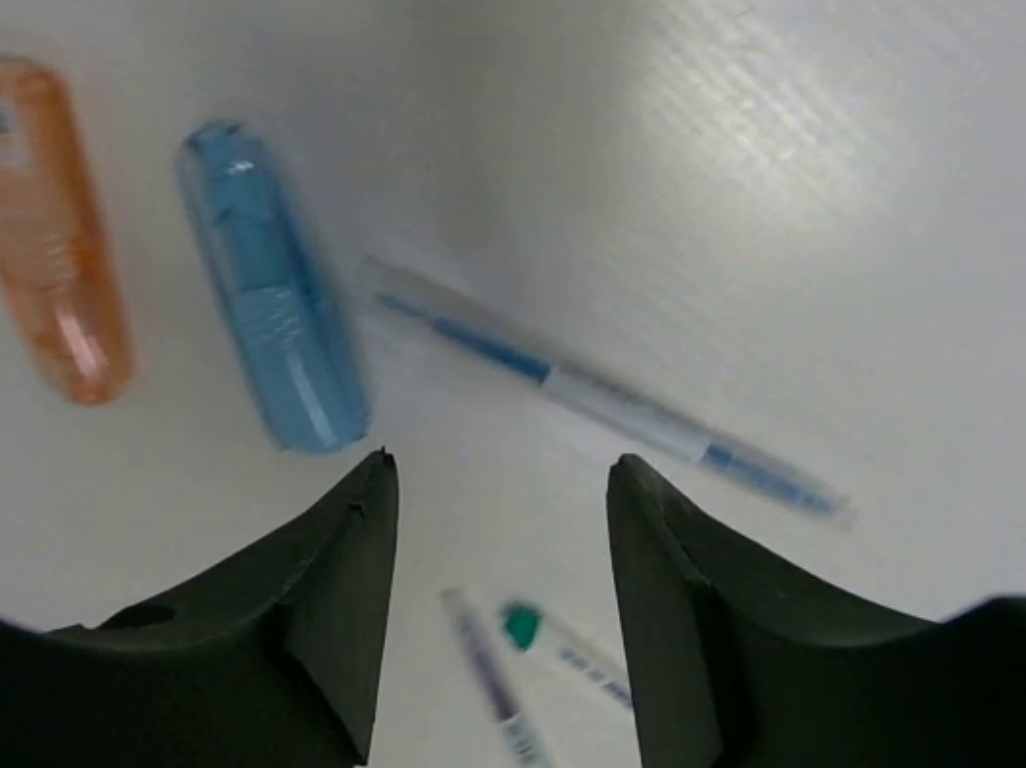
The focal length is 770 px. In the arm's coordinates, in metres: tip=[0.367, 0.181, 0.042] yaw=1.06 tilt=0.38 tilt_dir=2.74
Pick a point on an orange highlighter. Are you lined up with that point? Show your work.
Orange highlighter: pixel (0, 114)
Going straight down, the gripper lands at: (512, 345)
Offset right in the picture ≈ -0.108 m
Offset up in the picture ≈ 0.060 m
Picture right, in the arm's axes = (cos(yaw), sin(yaw)) = (cos(1.06), sin(1.06)) = (0.489, 0.872)
Picture up, in the arm's axes = (-sin(yaw), cos(yaw)) = (-0.872, 0.489)
Move = offset right · picture right + offset up · picture up = -0.108 · (0.489, 0.872) + 0.060 · (-0.872, 0.489) = (-0.105, -0.065) m
Target = tip + move = (0.367, 0.181) + (-0.105, -0.065) = (0.262, 0.116) m
Length of the move = √((-0.105)² + (-0.065)²) = 0.123 m
Lined up (within 0.02 m)? 0.123 ≥ 0.02, so no
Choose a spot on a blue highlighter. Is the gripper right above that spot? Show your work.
Blue highlighter: pixel (274, 294)
Going straight down, the gripper lands at: (512, 345)
Offset right in the picture ≈ -0.055 m
Offset up in the picture ≈ 0.018 m
Picture right, in the arm's axes = (cos(yaw), sin(yaw)) = (cos(1.06), sin(1.06)) = (0.489, 0.872)
Picture up, in the arm's axes = (-sin(yaw), cos(yaw)) = (-0.872, 0.489)
Move = offset right · picture right + offset up · picture up = -0.055 · (0.489, 0.872) + 0.018 · (-0.872, 0.489) = (-0.043, -0.039) m
Target = tip + move = (0.367, 0.181) + (-0.043, -0.039) = (0.324, 0.142) m
Length of the move = √((-0.043)² + (-0.039)²) = 0.058 m
Lined up (within 0.02 m)? 0.058 ≥ 0.02, so no
